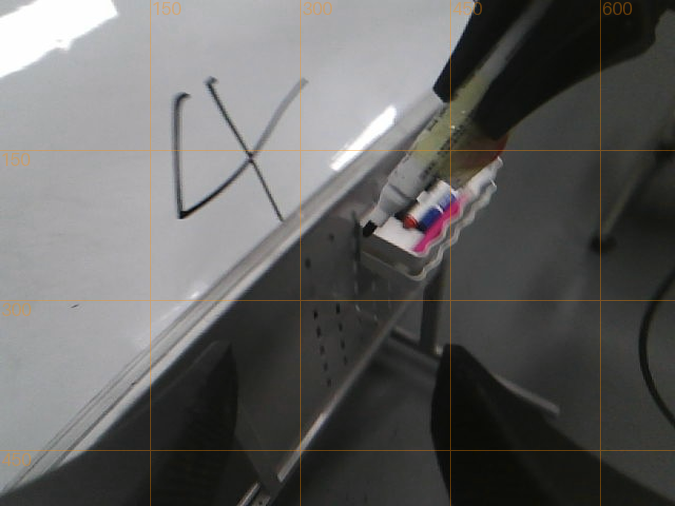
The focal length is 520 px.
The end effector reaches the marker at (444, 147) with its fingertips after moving 0.045 m right, 0.030 m up and 0.111 m forward.
